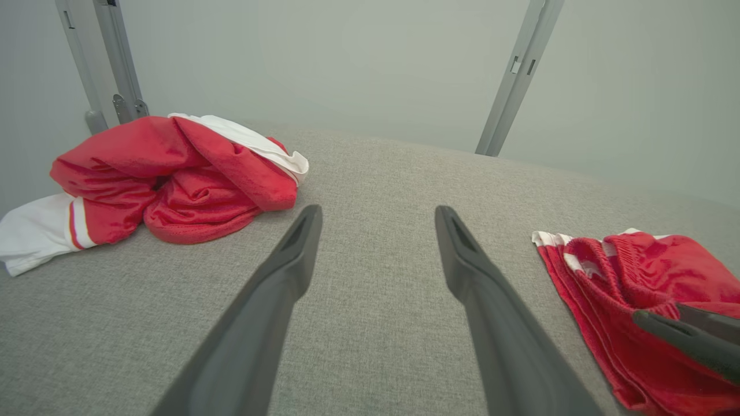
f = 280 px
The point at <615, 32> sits 57.9 cm from the camera.
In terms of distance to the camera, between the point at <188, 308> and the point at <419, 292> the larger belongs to the point at <419, 292>.
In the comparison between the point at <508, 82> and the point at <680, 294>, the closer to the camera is the point at <680, 294>.
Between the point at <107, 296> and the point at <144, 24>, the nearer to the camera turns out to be the point at <107, 296>.
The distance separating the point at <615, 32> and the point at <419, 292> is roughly 74.6 cm.
